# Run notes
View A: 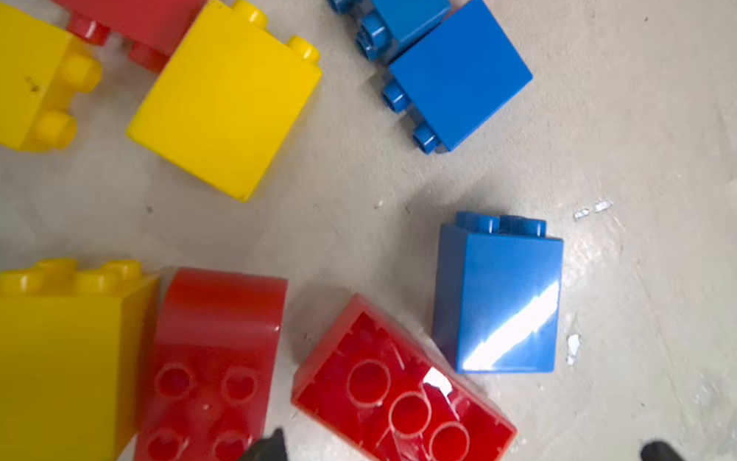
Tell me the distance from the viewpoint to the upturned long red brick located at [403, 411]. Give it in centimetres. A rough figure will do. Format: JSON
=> {"value_cm": 16}
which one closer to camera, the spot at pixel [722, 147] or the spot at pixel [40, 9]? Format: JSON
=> {"value": "spot at pixel [40, 9]"}
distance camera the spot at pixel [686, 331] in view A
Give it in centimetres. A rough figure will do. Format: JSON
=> {"value_cm": 19}
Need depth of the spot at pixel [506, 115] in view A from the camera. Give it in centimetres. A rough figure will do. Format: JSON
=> {"value_cm": 17}
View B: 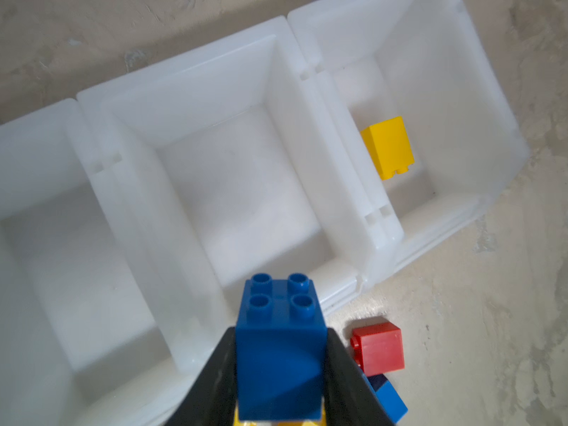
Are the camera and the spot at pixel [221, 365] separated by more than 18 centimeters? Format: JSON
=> {"value": false}
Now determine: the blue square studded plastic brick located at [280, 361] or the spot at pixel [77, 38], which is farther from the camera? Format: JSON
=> {"value": "spot at pixel [77, 38]"}
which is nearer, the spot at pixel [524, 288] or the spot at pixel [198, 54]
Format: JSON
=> {"value": "spot at pixel [198, 54]"}
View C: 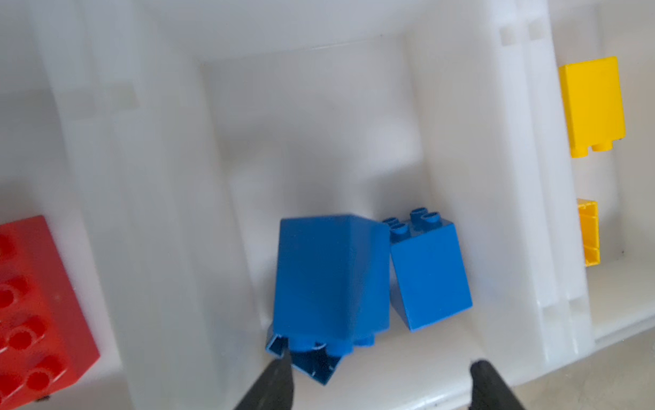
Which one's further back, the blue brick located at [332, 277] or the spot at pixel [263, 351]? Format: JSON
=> {"value": "spot at pixel [263, 351]"}
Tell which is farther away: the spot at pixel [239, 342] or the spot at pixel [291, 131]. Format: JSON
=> {"value": "spot at pixel [291, 131]"}
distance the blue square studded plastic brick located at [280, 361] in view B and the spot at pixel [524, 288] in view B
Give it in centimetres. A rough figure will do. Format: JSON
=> {"value_cm": 30}
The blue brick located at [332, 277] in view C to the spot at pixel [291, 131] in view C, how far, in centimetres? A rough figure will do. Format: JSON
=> {"value_cm": 8}
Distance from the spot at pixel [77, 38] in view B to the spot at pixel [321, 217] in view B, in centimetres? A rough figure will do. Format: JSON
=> {"value_cm": 24}
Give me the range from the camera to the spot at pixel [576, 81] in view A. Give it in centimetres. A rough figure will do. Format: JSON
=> {"value_cm": 17}
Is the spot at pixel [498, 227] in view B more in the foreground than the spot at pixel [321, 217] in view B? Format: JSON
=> {"value": false}
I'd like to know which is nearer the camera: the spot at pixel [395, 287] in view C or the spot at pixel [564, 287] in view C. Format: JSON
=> {"value": "spot at pixel [564, 287] in view C"}
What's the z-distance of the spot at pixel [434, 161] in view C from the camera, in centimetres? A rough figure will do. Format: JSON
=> {"value_cm": 17}
